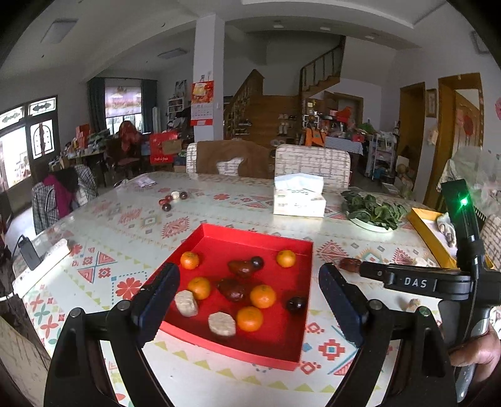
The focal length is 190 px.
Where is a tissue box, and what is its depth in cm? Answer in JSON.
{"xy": [294, 202], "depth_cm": 48.1}
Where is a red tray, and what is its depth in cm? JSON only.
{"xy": [275, 345], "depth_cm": 19.6}
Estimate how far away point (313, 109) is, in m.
2.614
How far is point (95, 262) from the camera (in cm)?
30.6
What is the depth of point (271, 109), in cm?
372.2
